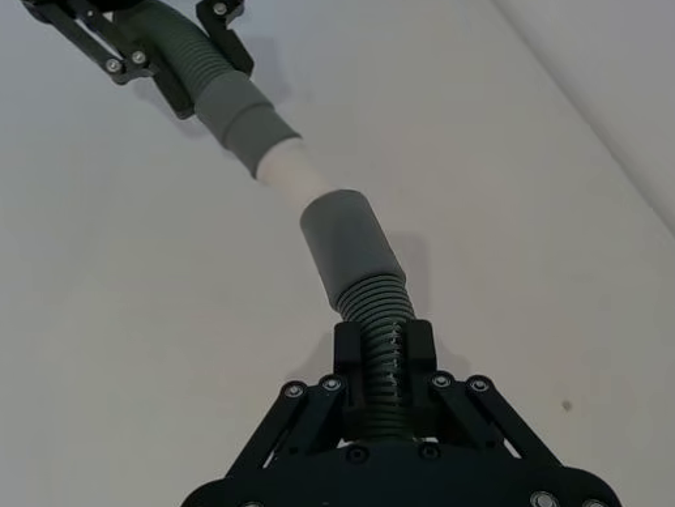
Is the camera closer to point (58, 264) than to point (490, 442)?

no

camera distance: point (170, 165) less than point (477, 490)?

no

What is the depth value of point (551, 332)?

27.8 centimetres

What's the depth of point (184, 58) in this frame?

19.6 centimetres

